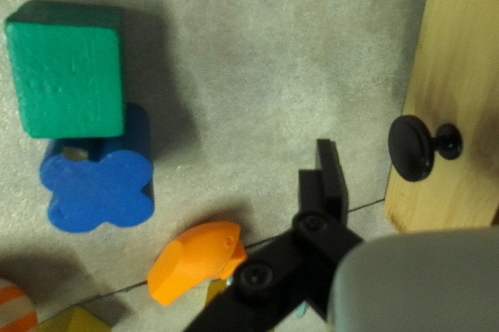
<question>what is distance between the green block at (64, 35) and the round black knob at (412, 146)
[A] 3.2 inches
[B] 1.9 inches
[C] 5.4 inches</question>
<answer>[C]</answer>
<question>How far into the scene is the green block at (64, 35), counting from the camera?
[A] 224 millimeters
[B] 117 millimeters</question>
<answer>[B]</answer>
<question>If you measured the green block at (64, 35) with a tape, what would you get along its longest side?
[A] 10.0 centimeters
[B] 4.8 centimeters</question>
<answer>[B]</answer>
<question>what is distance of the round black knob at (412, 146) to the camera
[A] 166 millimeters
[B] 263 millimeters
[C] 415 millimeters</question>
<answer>[A]</answer>
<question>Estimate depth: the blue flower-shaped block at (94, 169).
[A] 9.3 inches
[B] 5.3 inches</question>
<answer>[B]</answer>
